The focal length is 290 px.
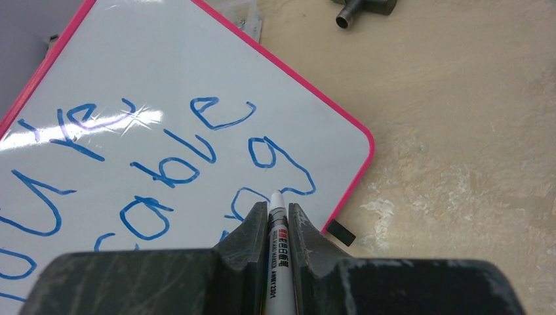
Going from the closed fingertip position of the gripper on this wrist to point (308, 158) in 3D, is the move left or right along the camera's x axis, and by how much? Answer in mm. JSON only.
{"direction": "right", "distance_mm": 24}

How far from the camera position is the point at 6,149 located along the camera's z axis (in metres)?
0.21

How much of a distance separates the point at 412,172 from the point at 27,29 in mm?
955

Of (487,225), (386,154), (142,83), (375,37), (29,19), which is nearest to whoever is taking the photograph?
(142,83)

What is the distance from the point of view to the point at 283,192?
0.26m

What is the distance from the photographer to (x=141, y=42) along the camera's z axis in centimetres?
21.7

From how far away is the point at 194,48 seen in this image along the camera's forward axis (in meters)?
0.22

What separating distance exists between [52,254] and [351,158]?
261 mm

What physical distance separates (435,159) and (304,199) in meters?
0.14

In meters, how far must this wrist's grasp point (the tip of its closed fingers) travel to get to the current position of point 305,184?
0.11

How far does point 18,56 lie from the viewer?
0.70 meters

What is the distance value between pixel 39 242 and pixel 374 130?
32.3 cm

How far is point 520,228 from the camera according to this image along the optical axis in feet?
0.80

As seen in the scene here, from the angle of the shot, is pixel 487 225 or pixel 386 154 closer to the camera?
pixel 487 225

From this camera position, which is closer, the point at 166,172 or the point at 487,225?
the point at 166,172

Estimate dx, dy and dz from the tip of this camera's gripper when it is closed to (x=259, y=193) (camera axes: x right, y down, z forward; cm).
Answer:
(-1.9, 0.2, 10.2)

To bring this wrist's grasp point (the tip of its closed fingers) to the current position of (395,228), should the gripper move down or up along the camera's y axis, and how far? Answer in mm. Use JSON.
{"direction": "down", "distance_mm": 41}

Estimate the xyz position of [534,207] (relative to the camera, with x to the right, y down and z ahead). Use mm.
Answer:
(217, 39, 243)

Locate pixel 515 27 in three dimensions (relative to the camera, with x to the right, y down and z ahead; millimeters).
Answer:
(239, -137, 290)

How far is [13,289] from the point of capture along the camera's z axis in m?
0.22

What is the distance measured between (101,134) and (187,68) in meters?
0.08

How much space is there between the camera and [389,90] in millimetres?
323

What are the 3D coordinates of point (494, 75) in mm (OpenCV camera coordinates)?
(214, -87, 285)

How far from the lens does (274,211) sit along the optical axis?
0.428ft

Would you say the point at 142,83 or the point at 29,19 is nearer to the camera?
the point at 142,83

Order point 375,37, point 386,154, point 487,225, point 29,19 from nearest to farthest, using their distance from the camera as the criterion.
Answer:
point 487,225
point 386,154
point 375,37
point 29,19

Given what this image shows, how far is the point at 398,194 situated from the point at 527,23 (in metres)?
0.22
